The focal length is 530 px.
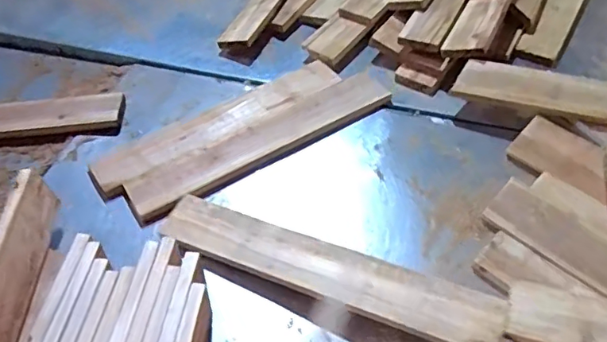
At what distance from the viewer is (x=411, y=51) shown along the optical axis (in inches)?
39.66

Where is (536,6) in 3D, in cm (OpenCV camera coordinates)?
(48.4, -34.1, 109.4)

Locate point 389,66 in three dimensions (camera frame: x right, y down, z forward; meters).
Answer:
(0.167, -0.203, 1.023)

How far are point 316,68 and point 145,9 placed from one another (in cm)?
48.7

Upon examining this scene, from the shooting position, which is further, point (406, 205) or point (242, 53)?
point (242, 53)

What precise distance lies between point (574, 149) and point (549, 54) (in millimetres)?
300

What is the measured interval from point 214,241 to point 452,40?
1.902 feet

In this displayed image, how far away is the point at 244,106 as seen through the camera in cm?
94.0

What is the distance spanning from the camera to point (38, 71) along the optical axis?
1089 mm

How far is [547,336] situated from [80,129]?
794 millimetres

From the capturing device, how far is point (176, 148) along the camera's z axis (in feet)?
2.861

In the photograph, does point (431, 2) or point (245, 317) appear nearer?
point (245, 317)

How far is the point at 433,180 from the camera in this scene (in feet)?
2.789

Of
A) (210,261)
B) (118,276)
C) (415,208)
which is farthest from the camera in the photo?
(415,208)

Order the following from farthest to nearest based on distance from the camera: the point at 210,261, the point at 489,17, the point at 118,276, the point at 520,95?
the point at 489,17, the point at 520,95, the point at 210,261, the point at 118,276

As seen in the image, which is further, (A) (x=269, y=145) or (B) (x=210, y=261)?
(A) (x=269, y=145)

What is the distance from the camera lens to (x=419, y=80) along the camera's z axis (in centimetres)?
99.2

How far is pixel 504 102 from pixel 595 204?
0.231 metres

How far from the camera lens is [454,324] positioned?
0.639 meters

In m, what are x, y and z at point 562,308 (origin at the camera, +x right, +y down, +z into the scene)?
(0.313, 0.166, 0.638)

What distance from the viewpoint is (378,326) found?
685mm

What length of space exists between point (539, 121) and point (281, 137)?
429 mm

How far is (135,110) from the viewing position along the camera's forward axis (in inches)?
39.06
